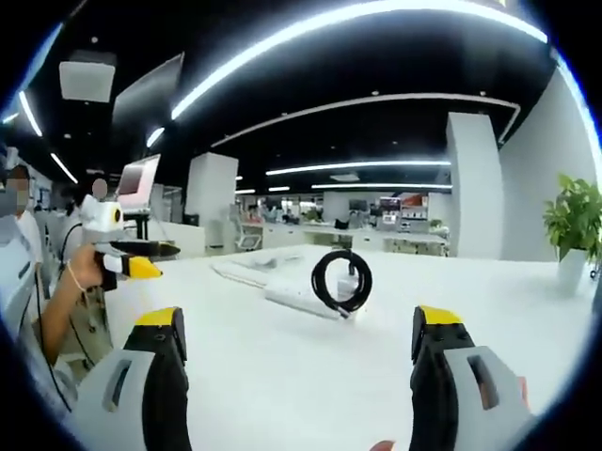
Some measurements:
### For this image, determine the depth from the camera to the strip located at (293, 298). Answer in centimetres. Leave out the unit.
36.1

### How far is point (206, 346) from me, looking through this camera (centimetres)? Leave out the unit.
20.9

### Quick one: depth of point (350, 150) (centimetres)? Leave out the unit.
437.5

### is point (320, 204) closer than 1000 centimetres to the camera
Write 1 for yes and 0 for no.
1

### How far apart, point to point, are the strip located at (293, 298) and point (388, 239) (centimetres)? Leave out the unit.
229.6

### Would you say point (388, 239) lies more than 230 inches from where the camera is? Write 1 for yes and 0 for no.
0

